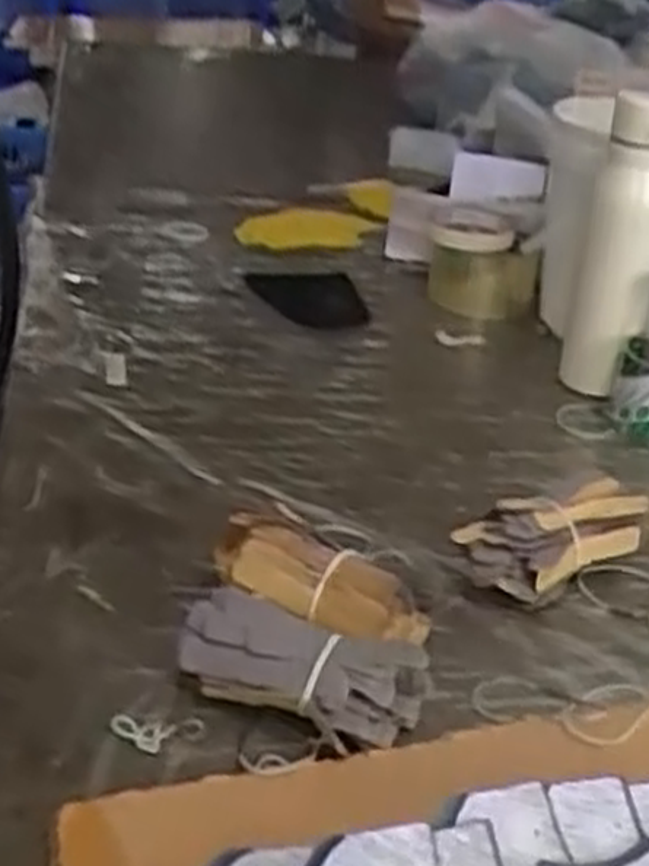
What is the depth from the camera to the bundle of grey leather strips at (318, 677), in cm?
57.3
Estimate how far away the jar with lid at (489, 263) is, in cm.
113.9
